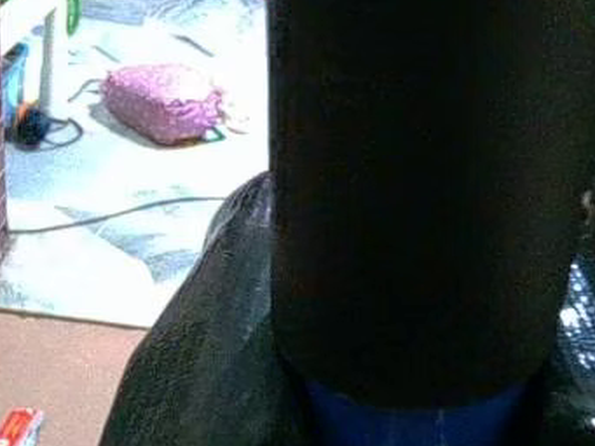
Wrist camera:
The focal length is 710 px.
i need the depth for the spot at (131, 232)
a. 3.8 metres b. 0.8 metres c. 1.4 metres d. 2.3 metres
c
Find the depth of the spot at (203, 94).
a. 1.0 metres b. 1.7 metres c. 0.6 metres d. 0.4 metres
b
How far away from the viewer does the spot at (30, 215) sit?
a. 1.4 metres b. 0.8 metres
a
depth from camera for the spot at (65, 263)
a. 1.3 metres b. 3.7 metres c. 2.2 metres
a
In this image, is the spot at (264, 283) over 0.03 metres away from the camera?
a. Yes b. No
a
